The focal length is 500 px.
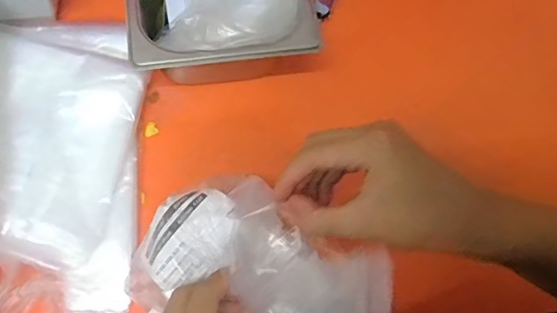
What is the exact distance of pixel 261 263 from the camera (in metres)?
0.355

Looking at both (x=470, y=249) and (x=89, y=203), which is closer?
(x=470, y=249)

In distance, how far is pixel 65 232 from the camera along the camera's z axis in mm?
433

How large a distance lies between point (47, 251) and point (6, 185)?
75 millimetres

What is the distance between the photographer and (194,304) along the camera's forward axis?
0.294 meters

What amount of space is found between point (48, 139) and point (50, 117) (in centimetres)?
2.3

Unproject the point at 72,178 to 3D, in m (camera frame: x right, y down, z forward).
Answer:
(-0.196, 0.022, 0.451)

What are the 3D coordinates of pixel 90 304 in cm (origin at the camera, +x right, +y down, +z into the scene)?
(-16.9, 13.3, 43.7)

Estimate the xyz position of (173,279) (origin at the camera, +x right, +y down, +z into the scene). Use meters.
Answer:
(-0.074, 0.085, 0.347)

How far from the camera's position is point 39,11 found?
0.485 meters

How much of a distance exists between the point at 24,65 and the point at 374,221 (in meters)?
0.362

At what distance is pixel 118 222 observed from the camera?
1.491 feet

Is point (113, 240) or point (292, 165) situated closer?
point (292, 165)

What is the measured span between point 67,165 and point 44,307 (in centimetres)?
12.7

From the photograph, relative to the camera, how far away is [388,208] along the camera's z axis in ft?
1.054

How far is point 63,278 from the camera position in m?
0.431

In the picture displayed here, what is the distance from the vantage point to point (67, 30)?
19.74 inches

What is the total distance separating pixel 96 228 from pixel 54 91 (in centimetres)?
14.3

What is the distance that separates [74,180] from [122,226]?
6.3cm

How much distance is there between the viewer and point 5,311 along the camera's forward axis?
40.7 centimetres
